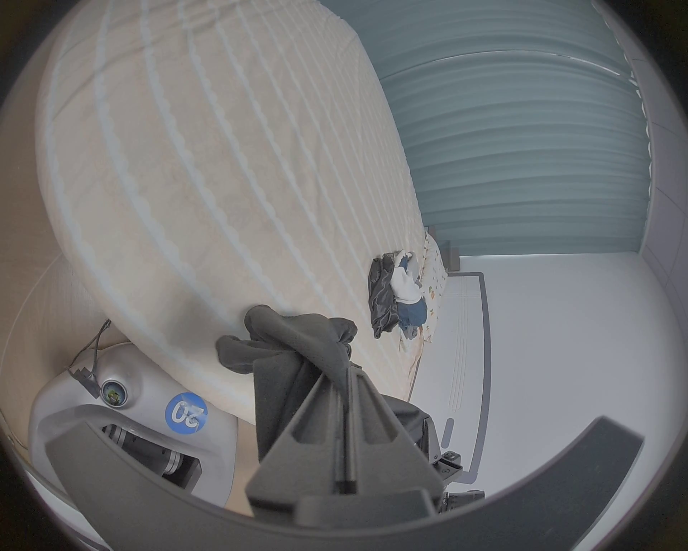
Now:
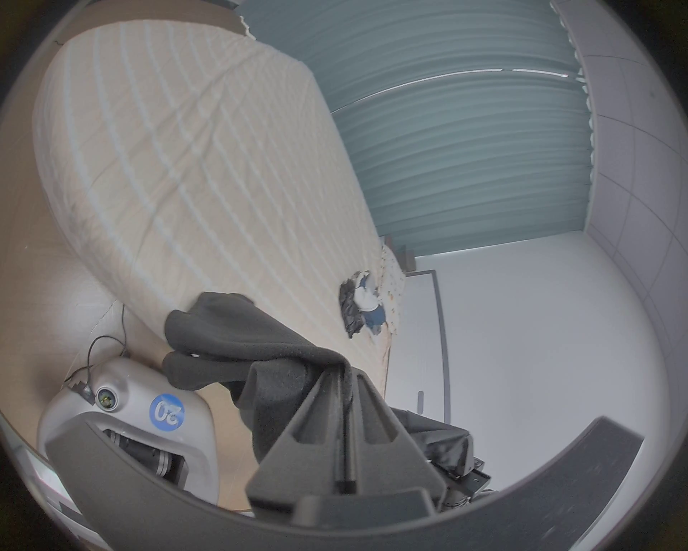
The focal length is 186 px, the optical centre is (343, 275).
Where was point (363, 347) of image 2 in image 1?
[391, 352]
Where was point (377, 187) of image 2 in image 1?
[423, 169]
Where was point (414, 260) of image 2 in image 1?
[458, 259]
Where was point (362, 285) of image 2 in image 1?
[403, 266]
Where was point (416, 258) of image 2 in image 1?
[461, 258]
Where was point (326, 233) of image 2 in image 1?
[361, 184]
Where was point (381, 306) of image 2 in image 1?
[423, 300]
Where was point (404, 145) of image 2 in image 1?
[457, 121]
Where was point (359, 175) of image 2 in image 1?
[403, 153]
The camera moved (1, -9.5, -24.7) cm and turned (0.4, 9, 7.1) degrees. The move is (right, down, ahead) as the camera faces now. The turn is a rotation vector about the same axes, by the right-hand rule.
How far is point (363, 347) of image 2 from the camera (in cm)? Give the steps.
In image 1: (391, 352)
Lens distortion: small
With the camera's turn undone = (391, 352) rotated by (-0.4, -9, -7.1) degrees = (370, 347)
Shift in x = 370 − 363 = 7 px, too small to triangulate
Estimated depth ≈ 98.5 cm
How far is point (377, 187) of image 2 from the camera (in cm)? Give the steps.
In image 1: (423, 169)
Lens distortion: too large to triangulate
Estimated depth ≈ 167.9 cm
